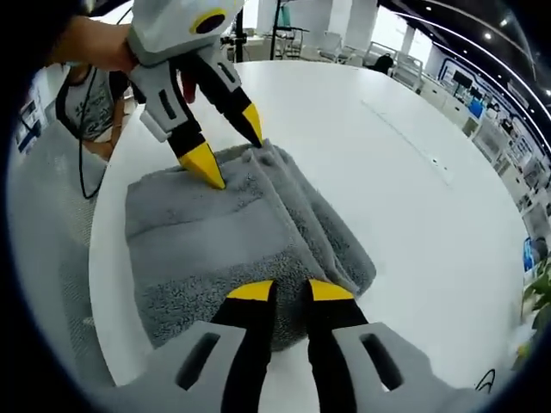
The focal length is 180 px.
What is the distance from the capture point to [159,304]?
0.095 meters

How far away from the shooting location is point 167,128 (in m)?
0.107

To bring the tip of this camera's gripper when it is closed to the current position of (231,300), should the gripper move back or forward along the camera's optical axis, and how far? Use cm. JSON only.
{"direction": "back", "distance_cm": 4.8}

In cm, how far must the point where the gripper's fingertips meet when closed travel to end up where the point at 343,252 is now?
3.9

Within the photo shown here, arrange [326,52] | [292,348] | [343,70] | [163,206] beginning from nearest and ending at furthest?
[292,348]
[163,206]
[343,70]
[326,52]

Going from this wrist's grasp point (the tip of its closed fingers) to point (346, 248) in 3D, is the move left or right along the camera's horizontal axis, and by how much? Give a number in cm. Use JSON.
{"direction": "right", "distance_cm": 3.8}

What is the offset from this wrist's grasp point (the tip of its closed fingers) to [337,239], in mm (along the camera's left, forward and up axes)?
(-33, 19, 23)

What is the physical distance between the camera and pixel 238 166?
18.0cm

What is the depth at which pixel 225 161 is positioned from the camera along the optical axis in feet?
0.614

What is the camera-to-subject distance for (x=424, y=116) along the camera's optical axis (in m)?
0.437

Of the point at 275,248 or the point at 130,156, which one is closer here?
the point at 275,248

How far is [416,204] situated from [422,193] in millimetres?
34

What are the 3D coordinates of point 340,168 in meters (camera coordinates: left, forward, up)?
(-0.071, 0.225, 0.042)

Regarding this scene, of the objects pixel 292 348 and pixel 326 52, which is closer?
pixel 292 348

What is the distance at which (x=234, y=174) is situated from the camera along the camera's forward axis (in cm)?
17.4

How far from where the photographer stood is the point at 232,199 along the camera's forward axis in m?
0.159

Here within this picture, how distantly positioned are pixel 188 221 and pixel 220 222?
0.101 feet

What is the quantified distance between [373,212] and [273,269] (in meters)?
0.132

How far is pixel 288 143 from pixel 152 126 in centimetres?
18.0

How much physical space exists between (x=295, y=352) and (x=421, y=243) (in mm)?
180

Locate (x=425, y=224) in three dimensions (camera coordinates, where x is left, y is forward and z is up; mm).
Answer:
(-183, 185, -30)

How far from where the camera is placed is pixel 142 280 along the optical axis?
102mm

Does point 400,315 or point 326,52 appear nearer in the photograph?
point 400,315

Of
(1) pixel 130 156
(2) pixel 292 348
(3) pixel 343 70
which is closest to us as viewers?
(2) pixel 292 348

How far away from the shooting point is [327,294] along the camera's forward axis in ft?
0.295

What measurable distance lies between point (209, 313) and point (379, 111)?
0.487 meters

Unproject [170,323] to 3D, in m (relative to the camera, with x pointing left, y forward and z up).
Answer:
(0.081, 0.089, -0.087)
